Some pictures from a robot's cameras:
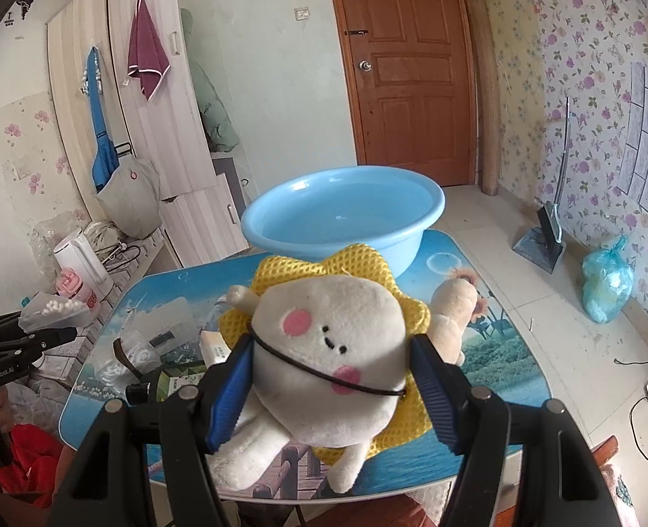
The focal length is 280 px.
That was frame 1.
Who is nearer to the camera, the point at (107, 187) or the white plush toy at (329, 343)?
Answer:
The white plush toy at (329, 343).
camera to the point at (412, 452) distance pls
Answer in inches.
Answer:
6.4 inches.
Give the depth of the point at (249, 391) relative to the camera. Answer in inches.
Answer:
4.0 inches.
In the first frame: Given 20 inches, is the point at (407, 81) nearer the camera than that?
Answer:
No.
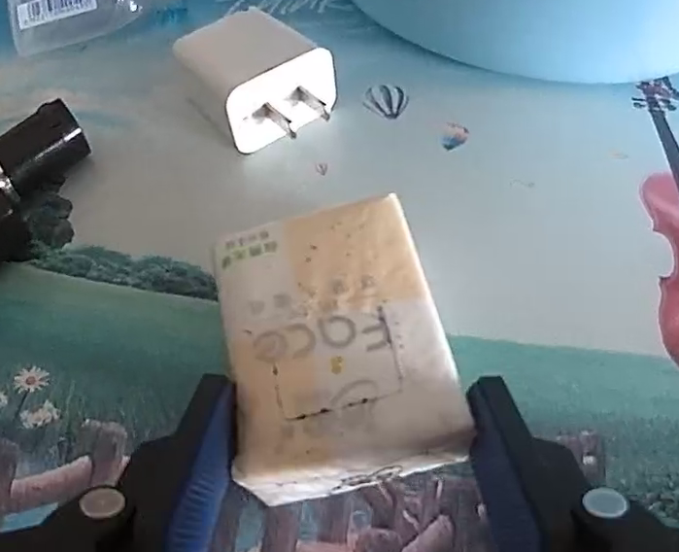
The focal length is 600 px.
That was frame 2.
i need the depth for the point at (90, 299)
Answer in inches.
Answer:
6.3 inches.
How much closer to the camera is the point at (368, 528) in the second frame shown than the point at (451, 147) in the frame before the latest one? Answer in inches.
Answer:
58.9 inches.
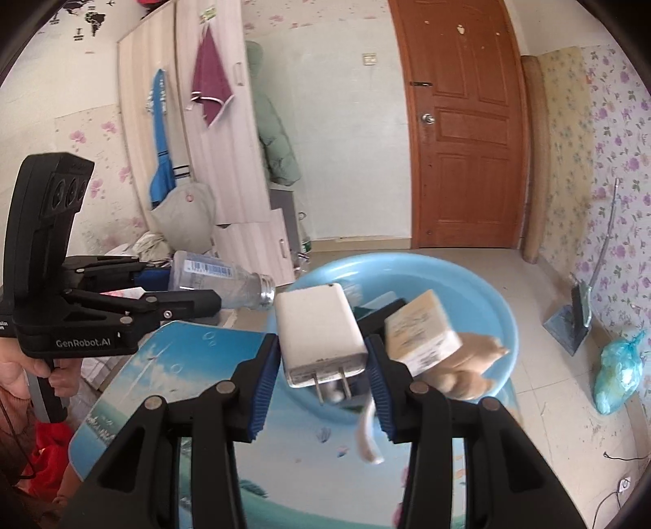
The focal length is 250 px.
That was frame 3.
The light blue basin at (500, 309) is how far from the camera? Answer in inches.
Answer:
8.3 inches.
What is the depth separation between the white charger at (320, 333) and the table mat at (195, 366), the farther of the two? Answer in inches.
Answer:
8.2 inches.
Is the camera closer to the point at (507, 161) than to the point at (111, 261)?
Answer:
No.
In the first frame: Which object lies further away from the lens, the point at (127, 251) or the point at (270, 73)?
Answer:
The point at (270, 73).
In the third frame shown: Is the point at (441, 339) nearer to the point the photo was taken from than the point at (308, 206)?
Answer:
Yes.
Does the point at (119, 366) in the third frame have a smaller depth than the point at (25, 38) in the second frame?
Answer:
No.
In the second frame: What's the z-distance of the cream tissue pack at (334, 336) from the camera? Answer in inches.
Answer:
4.7 inches.
